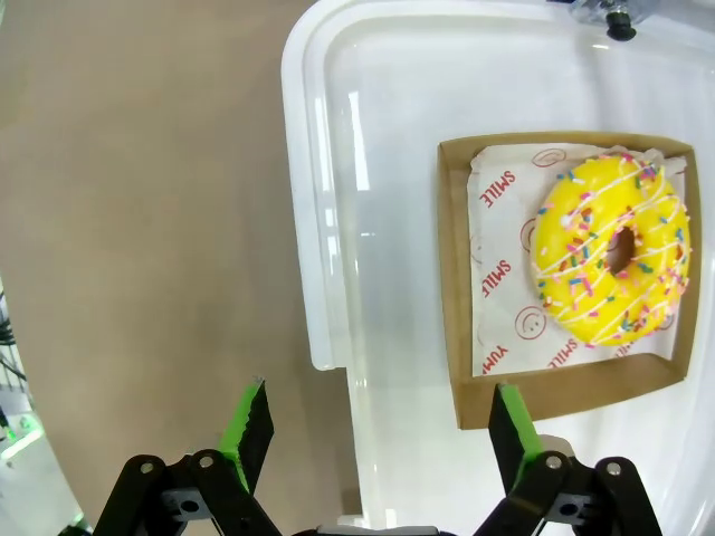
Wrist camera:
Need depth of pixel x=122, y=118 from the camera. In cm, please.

19.5 cm.

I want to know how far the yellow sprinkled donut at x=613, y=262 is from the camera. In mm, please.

174 mm.

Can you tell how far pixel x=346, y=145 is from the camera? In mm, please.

187 mm.

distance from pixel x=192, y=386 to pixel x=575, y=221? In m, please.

0.227 m.

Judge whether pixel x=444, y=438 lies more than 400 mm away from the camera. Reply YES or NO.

NO.

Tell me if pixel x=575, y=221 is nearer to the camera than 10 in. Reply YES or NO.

YES.

